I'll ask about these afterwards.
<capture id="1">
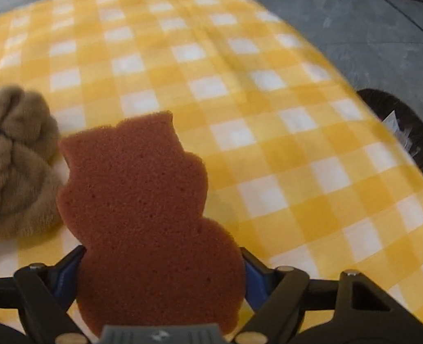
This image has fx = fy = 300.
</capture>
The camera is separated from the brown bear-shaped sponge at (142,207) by eleven centimetres.
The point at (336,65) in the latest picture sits ninety-nine centimetres from the camera.
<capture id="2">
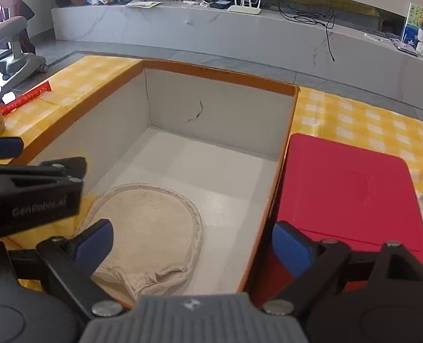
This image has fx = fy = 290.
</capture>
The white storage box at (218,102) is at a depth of thirty-six centimetres.
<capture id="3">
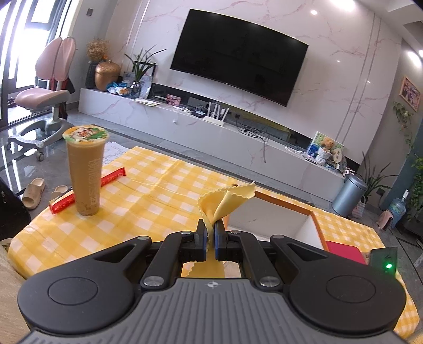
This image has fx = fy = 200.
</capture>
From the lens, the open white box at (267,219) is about forty-four centimetres away.
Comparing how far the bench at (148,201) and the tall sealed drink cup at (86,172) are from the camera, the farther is the bench.
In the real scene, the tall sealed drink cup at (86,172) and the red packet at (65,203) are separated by twelve centimetres, point to point.
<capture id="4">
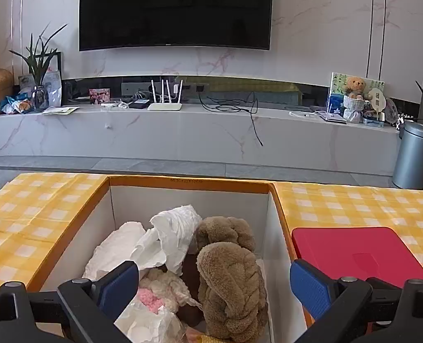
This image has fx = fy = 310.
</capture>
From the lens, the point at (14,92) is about one hundred eighty-nine centimetres away.
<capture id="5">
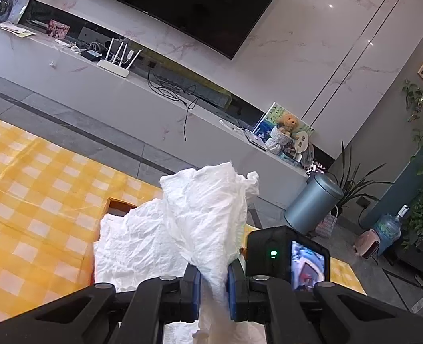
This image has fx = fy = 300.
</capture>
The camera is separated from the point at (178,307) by nine centimetres.
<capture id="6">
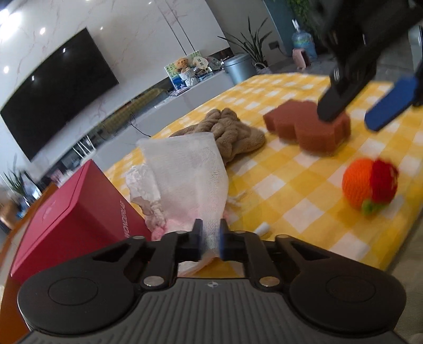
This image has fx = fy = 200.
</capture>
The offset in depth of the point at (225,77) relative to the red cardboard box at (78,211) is one hundred forty-nine centimetres.
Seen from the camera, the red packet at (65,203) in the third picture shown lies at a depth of thirty-three centimetres.
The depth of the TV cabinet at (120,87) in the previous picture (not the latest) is one hundred fifty-seven centimetres.
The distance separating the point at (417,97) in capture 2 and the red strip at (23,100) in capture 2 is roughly one hundred eighty-two centimetres.
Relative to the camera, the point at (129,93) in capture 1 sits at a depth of twenty-five centimetres.
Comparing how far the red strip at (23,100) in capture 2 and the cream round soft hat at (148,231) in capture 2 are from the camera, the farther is the red strip.
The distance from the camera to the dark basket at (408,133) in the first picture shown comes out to fifty-six centimetres.
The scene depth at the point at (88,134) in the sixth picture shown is one hundred fifty-four centimetres.
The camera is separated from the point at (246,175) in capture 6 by twenty-three centimetres.
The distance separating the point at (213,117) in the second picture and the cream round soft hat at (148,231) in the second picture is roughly seventeen centimetres.
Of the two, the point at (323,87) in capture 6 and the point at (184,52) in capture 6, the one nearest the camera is the point at (323,87) in capture 6.
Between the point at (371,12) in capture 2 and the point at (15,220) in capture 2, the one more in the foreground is the point at (15,220) in capture 2.
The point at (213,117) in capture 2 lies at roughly thirty-eight centimetres from the camera.
